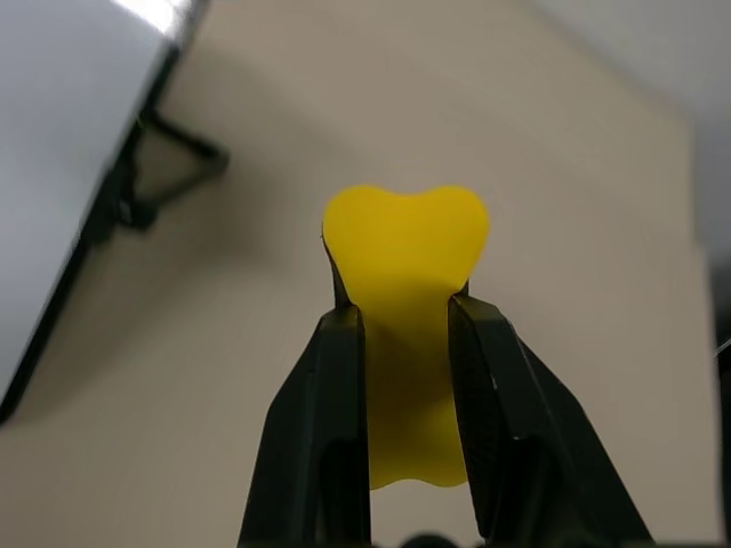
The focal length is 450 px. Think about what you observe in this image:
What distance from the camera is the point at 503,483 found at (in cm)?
6.5

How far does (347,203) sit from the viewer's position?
3.83 inches

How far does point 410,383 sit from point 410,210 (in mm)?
37

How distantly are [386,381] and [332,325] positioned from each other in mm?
23

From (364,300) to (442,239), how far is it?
0.021 m

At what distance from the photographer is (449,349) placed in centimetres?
9.5

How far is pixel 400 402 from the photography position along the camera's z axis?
3.75 inches

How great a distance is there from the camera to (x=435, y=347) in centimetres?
9.6

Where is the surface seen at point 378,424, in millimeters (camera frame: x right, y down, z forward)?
(4, 32, 96)

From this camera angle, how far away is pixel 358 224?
96 millimetres

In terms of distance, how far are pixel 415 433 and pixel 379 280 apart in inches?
1.35

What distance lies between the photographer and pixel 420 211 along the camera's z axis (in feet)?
0.318

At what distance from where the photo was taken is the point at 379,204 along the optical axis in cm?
9.7

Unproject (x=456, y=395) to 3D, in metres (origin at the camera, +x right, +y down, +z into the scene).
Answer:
(0.019, 0.024, 0.090)

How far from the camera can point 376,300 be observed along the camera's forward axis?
0.095 metres

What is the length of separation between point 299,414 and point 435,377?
0.129 feet

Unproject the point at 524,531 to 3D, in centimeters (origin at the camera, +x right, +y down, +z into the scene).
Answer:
(2.4, 3.8, 6.6)

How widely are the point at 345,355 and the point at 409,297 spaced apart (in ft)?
0.094
